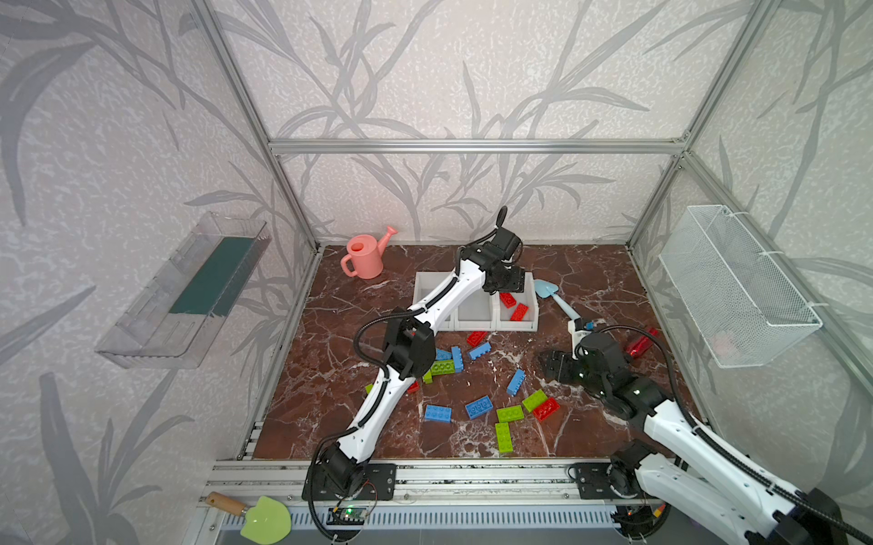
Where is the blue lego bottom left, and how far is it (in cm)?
(433, 413), 83.5 cm
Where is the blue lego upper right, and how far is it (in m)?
(486, 348), 0.938 m
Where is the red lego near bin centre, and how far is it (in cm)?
(475, 339), 96.0 cm
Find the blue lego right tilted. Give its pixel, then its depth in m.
(519, 377), 0.879 m
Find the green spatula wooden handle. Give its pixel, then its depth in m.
(266, 520), 0.707 m
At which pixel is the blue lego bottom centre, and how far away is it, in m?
(475, 408), 0.837 m
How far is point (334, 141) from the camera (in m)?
0.96
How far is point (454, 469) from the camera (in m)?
0.78
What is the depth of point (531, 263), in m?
1.18
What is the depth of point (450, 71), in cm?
83.1
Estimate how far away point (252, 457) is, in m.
0.79
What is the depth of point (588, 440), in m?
0.81
